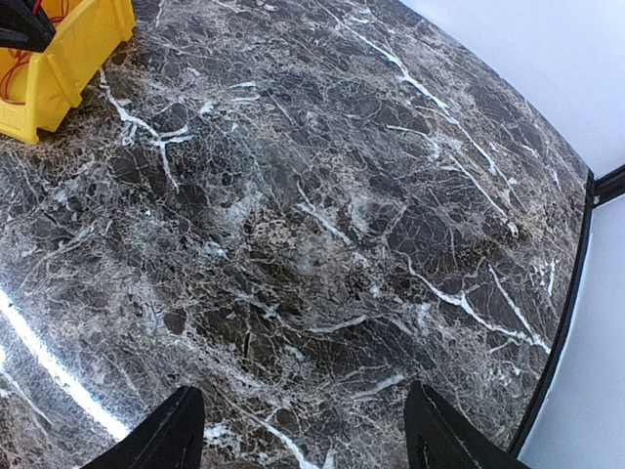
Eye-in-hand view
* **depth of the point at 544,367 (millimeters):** 247
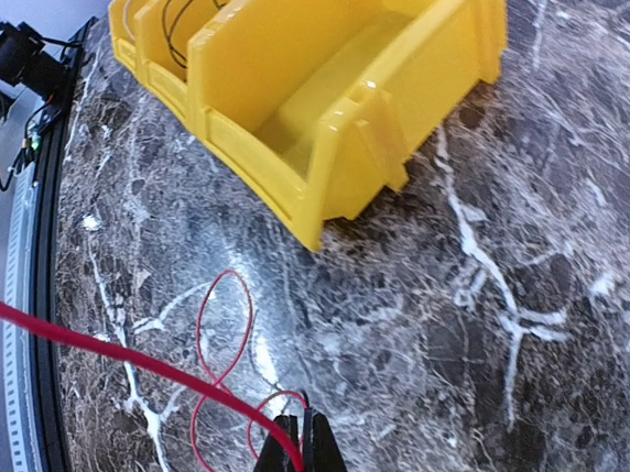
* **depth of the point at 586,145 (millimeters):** 163
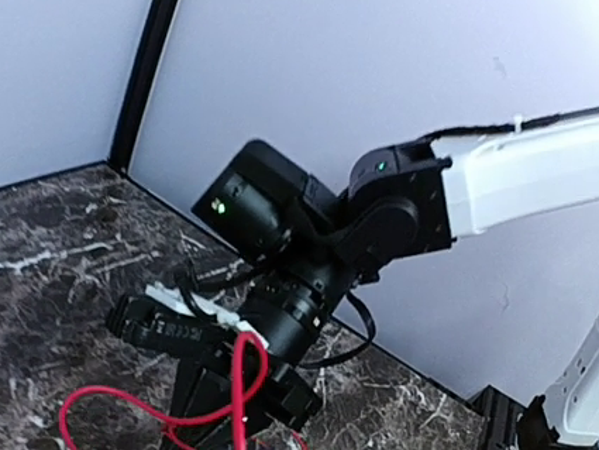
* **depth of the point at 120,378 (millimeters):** 429
